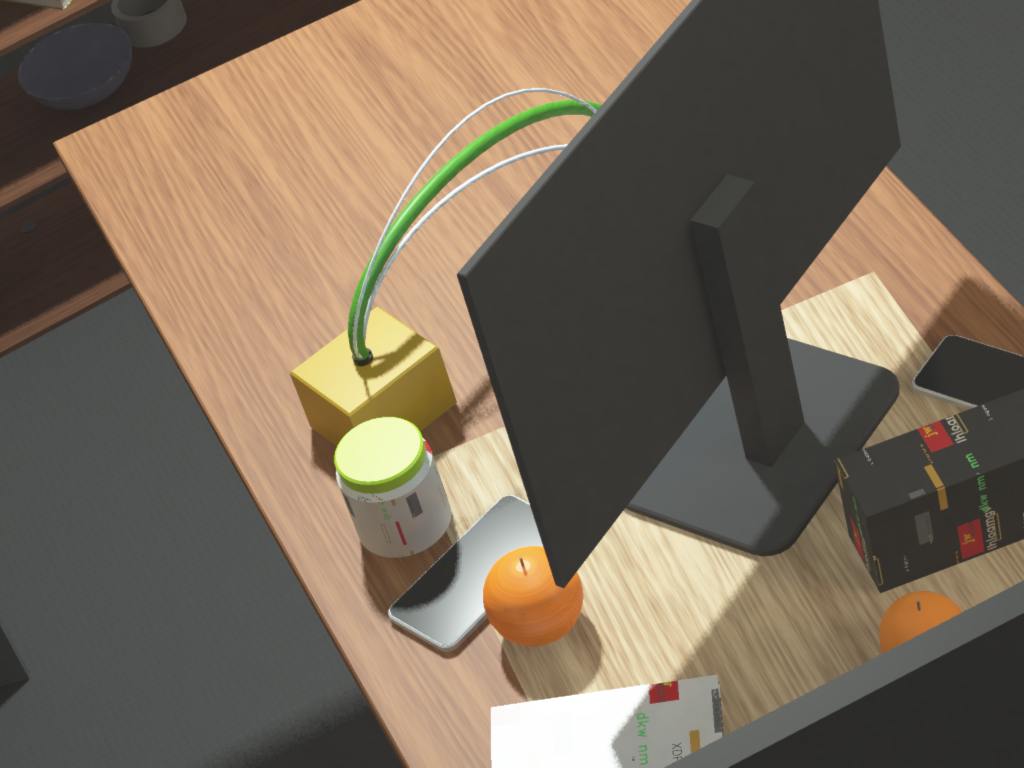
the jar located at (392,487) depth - 2.25m
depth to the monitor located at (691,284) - 2.13m
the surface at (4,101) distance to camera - 3.83m
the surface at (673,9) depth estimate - 2.75m
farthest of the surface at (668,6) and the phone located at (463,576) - The surface at (668,6)
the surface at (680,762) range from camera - 1.52m
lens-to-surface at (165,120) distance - 2.80m
